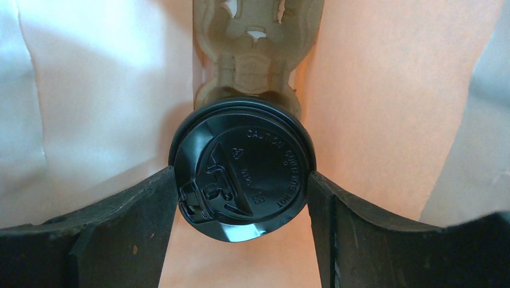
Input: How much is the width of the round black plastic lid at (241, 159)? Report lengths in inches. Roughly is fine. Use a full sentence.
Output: The round black plastic lid at (241, 159) is approximately 3 in in width.
